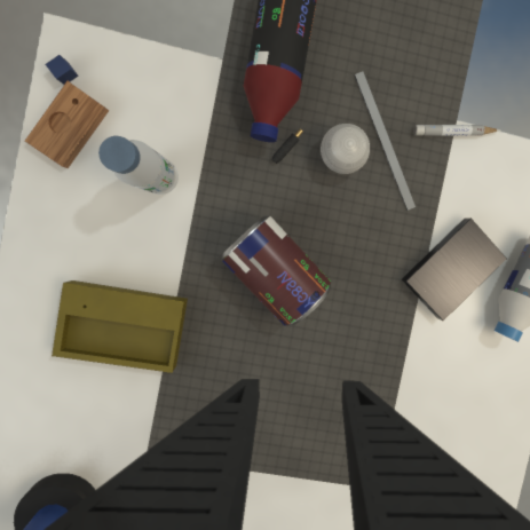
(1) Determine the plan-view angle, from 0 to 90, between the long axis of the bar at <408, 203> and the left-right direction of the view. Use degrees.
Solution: 67
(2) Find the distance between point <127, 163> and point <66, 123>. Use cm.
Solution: 18.0
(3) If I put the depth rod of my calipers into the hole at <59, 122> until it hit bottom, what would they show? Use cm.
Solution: 0.6
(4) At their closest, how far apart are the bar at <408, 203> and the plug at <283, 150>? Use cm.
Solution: 8.5
